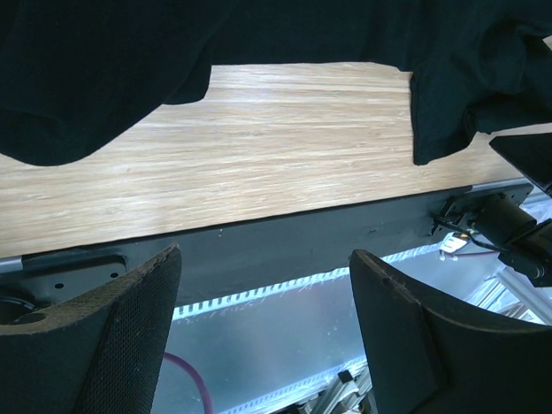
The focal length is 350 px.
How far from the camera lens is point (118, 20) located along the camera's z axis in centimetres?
12.8

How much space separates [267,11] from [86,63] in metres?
0.126

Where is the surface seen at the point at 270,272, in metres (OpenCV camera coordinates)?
(-0.007, 0.074, 0.398)

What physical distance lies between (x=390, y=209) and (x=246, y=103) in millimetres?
249

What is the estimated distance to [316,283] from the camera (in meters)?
0.460

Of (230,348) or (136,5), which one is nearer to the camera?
(136,5)

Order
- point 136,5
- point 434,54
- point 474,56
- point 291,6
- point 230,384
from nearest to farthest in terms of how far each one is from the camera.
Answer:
point 136,5
point 291,6
point 434,54
point 474,56
point 230,384

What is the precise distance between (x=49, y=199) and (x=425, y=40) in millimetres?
295

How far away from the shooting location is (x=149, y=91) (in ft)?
0.520

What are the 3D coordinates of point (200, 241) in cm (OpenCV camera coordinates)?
(-6.9, 3.1, 31.9)

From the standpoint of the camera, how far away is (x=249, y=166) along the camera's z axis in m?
0.290

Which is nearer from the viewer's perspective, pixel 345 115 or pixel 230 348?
pixel 345 115

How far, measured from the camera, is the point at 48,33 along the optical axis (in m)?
0.110

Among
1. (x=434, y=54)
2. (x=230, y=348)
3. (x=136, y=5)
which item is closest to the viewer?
(x=136, y=5)

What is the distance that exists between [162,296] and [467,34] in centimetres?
30.7

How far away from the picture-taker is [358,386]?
0.848 m

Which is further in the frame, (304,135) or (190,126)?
(304,135)

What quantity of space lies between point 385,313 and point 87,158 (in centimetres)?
20.9

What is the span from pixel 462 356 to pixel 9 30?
149mm

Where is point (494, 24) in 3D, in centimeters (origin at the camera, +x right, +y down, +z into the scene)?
(18.4, -15.4, 28.9)

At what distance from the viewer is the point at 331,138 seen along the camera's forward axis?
1.011ft

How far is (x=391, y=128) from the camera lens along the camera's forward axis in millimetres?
335

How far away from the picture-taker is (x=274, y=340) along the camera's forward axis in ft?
1.701
